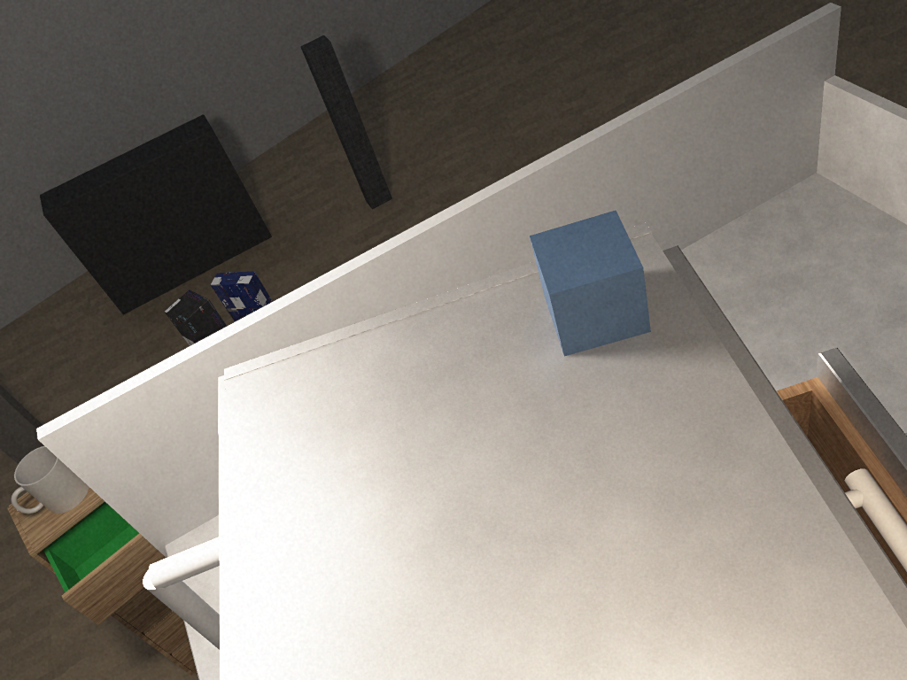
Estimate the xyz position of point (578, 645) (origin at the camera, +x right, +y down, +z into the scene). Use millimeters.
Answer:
(43, 105, 280)

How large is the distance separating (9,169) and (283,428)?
3.14m

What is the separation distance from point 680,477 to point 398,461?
0.389 ft

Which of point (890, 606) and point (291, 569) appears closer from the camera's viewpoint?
point (890, 606)

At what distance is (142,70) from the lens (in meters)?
3.16

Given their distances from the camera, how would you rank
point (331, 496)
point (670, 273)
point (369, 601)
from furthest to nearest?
point (670, 273), point (331, 496), point (369, 601)

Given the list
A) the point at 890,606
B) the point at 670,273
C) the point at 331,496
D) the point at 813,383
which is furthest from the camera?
the point at 813,383

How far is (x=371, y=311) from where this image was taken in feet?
3.56

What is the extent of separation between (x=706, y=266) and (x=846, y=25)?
97.72 inches

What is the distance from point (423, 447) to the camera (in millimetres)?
353

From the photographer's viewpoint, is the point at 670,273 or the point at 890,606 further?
the point at 670,273

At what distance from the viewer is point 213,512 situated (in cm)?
117.6

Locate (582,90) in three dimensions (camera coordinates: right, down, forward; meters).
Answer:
(0.530, -1.026, 3.332)

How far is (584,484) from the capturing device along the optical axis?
0.32m

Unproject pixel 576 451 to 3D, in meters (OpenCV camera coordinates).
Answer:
(0.050, 0.046, 0.332)

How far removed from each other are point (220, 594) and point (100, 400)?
74.0 cm

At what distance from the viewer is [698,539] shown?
0.964 feet

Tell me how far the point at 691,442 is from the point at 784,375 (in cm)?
84.9

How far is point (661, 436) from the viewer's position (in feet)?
1.07

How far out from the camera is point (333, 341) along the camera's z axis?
0.41 m

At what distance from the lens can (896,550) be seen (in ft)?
1.11

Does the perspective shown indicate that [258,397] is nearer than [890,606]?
No

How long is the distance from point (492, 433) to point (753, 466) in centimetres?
10.6
